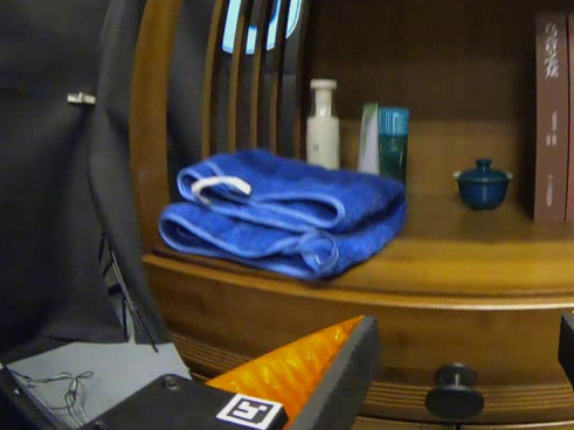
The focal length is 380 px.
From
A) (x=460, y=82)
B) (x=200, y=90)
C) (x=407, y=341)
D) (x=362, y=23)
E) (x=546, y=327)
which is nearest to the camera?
(x=546, y=327)

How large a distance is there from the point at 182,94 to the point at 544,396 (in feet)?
3.711

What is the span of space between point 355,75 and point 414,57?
0.095 meters

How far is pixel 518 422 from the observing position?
203 mm

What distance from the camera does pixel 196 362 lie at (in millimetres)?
333

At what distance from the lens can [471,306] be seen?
0.206m

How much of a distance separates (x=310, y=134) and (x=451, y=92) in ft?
0.712

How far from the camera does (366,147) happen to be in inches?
18.45

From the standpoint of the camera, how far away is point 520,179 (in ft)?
1.514

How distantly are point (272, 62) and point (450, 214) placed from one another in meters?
0.329

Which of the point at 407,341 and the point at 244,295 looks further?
the point at 244,295

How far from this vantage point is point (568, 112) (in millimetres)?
295

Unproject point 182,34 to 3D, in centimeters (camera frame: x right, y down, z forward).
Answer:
(-38.1, -57.1, 103.0)

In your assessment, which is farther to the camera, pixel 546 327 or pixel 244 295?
pixel 244 295

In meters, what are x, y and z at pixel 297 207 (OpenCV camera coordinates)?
(0.008, -0.007, 0.295)

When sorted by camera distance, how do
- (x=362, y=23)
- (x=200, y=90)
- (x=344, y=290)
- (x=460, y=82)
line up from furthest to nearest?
(x=200, y=90), (x=362, y=23), (x=460, y=82), (x=344, y=290)

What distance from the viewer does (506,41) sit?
0.424 metres

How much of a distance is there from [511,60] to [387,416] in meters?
0.527

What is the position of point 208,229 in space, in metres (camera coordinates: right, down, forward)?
(-0.064, 0.014, 0.304)

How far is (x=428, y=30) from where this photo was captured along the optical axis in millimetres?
474

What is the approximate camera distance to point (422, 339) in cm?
22.3

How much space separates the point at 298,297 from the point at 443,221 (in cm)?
21.5

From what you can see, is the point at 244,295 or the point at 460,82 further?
the point at 460,82
